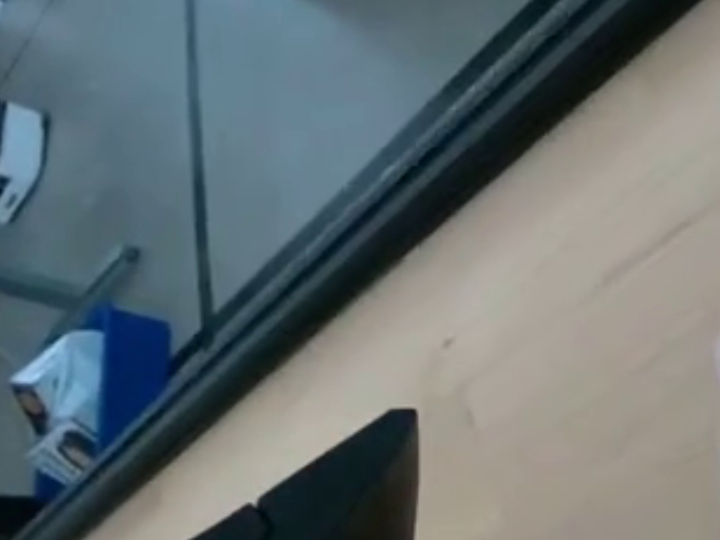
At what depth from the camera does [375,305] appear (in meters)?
0.299

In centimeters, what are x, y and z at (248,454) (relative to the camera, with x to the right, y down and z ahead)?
(-4.7, 8.1, 33.9)

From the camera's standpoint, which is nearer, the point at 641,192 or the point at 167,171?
the point at 641,192

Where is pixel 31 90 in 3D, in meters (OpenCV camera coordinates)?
(-1.747, -0.970, 4.546)

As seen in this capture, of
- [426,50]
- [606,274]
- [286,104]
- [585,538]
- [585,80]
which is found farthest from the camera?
[286,104]

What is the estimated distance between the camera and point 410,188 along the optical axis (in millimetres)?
274

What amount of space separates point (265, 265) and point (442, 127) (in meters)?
1.831

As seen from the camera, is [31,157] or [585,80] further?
[31,157]

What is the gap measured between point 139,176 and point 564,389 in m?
2.926

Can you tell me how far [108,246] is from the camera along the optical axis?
3.007 m

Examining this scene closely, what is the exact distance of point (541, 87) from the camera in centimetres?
24.1

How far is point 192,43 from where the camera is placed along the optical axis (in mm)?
2976

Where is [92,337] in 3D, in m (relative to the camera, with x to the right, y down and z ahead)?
(-0.750, 0.199, 2.330)

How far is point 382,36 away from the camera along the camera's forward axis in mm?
1965

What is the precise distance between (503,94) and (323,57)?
2.003 meters

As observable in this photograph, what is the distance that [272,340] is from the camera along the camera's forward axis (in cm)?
32.8

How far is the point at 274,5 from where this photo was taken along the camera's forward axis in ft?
8.258

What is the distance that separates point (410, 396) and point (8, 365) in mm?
3378

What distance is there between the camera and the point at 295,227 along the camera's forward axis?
201.9cm

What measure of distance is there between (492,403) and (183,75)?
288.3 centimetres

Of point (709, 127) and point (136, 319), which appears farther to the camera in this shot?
point (136, 319)

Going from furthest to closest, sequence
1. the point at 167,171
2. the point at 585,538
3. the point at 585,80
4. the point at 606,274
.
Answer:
the point at 167,171 → the point at 585,80 → the point at 606,274 → the point at 585,538

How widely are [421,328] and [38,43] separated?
16.208 feet
